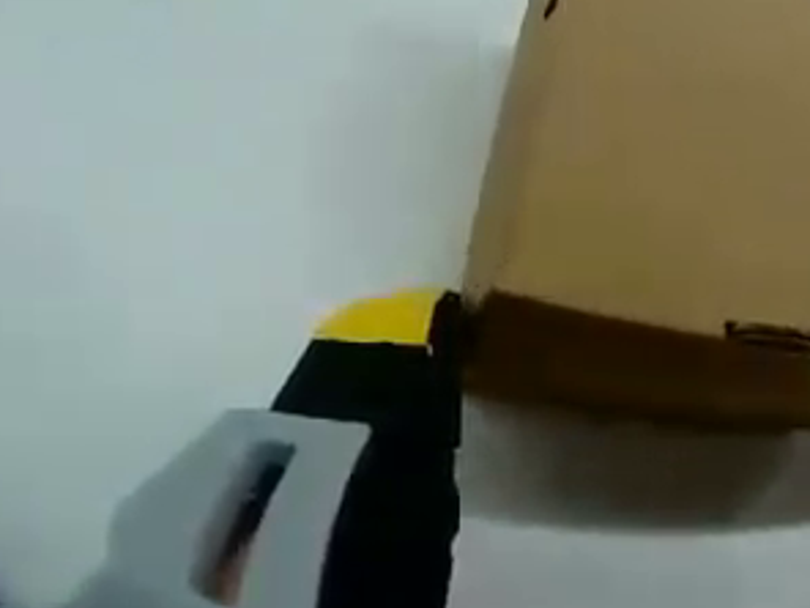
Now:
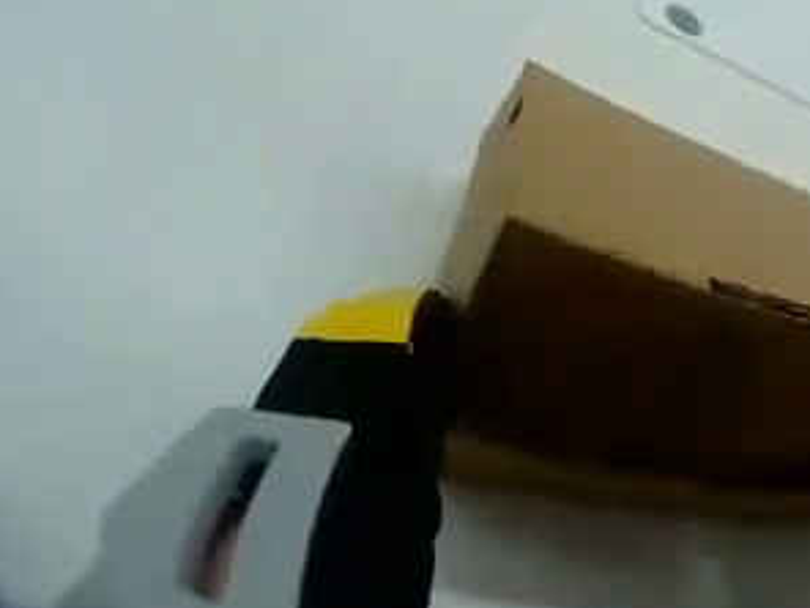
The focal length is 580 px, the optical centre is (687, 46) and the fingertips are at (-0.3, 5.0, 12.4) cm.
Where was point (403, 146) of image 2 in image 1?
[438, 25]
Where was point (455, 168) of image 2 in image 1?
[503, 32]
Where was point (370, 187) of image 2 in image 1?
[405, 72]
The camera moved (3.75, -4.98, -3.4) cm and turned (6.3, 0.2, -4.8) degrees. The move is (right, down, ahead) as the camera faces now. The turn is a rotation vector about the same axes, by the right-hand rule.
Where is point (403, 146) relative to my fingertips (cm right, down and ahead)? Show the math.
Same point in image 1: (438, 25)
Lens distortion: too large to triangulate
Estimated depth ≈ 27.2 cm
Right of the camera ≈ -14.7 cm
Down from the camera ≈ 5.2 cm
Offset = (right, down, depth) - fingertips = (-14.7, 5.2, 27.2) - (-0.3, 5.0, 12.4) = (-14.4, 0.2, 14.8) cm
Between the fingers? no
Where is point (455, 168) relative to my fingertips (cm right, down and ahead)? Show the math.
Same point in image 1: (503, 32)
Lens distortion: too large to triangulate
Estimated depth ≈ 28.2 cm
Right of the camera ≈ -12.2 cm
Down from the camera ≈ 6.4 cm
Offset = (right, down, depth) - fingertips = (-12.2, 6.4, 28.2) - (-0.3, 5.0, 12.4) = (-11.9, 1.4, 15.8) cm
Between the fingers? no
